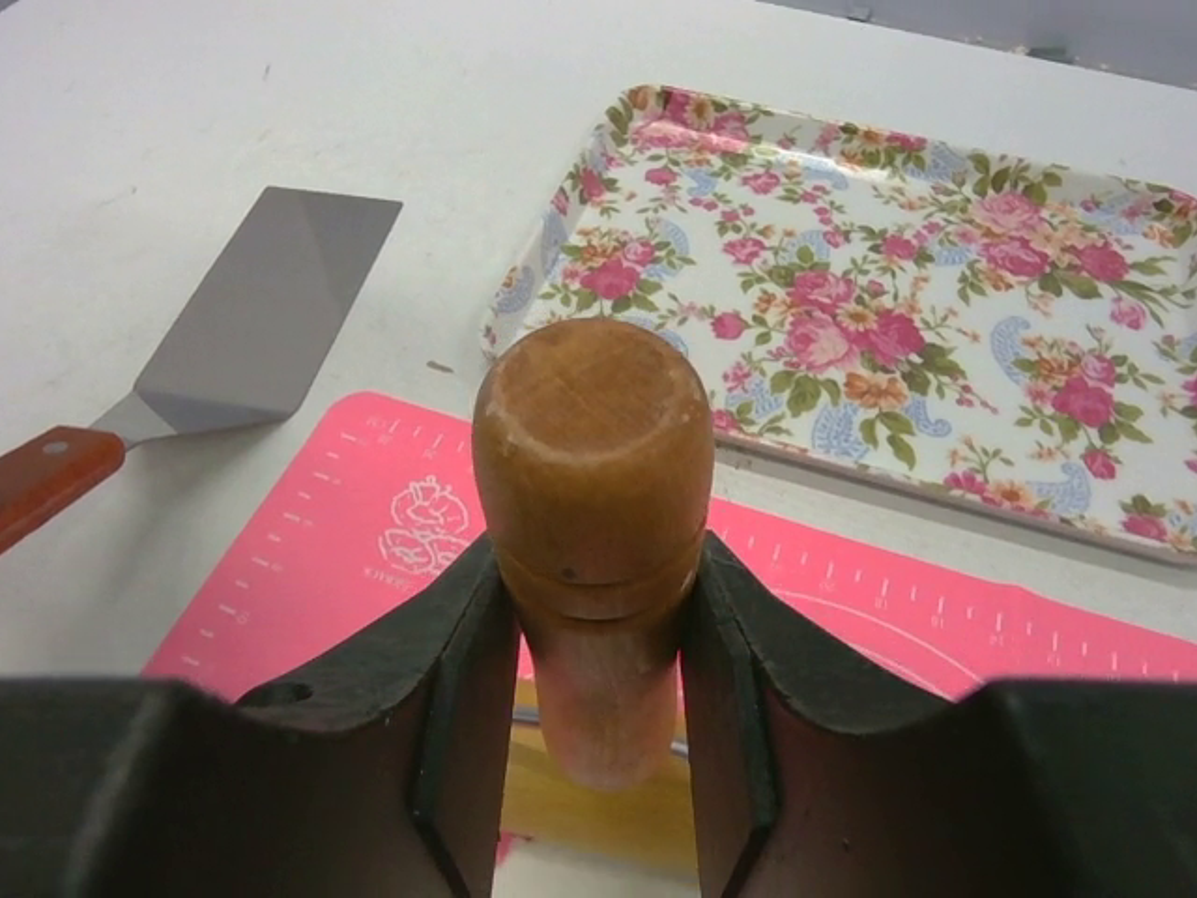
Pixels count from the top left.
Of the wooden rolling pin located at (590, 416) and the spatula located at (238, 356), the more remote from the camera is the spatula.
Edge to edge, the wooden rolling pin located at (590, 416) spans 26 mm.
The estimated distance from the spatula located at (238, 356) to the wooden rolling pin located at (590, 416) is 294 mm.
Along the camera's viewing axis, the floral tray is 355 mm out.
